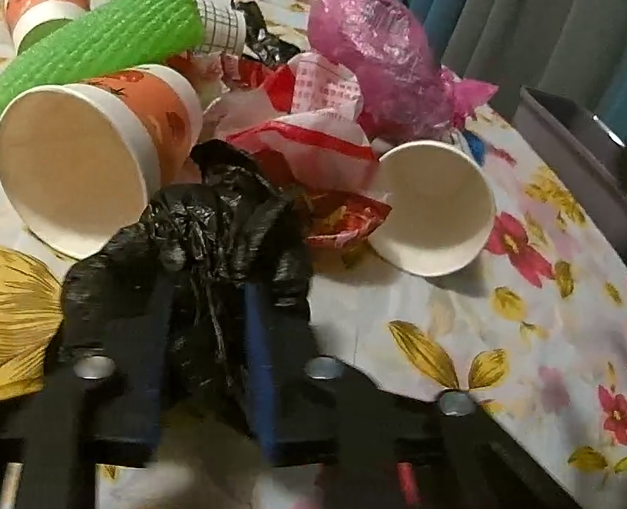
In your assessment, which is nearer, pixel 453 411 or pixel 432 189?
pixel 453 411

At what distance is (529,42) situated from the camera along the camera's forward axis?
574mm

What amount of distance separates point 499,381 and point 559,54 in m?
0.56

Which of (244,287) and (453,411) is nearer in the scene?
(453,411)

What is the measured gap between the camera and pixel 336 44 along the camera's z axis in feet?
0.65

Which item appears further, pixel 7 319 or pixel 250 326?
pixel 7 319

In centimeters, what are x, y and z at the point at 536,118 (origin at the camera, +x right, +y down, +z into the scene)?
(25.1, -13.2, 41.8)

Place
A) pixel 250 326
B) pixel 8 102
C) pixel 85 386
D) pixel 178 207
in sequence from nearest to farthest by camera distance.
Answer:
pixel 85 386
pixel 250 326
pixel 178 207
pixel 8 102

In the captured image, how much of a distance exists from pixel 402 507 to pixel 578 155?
437mm

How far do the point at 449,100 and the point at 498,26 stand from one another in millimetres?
515

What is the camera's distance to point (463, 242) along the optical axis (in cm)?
21.3

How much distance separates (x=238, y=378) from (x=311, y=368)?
0.03 m

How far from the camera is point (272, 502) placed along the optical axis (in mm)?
129

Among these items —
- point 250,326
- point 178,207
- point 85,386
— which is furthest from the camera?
point 178,207

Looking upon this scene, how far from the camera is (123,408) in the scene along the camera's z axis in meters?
0.07

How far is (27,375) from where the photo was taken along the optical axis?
12.2 centimetres

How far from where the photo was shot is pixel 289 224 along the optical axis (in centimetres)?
12.7

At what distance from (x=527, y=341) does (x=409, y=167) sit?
0.12 metres

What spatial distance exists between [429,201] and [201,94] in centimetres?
12.9

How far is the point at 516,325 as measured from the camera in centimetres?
22.8

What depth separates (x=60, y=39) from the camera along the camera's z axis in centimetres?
17.5

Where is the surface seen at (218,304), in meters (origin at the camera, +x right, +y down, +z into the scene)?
(-0.024, 0.013, 0.109)

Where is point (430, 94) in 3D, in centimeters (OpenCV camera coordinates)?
(5.8, -7.1, 19.1)
